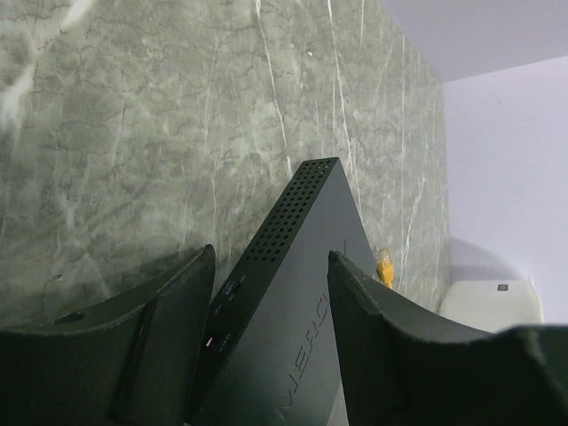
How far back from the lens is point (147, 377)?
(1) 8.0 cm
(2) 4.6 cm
(1)
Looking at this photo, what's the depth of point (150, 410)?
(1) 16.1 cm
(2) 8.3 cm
(2)
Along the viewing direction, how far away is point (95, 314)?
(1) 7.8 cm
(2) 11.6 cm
(1)
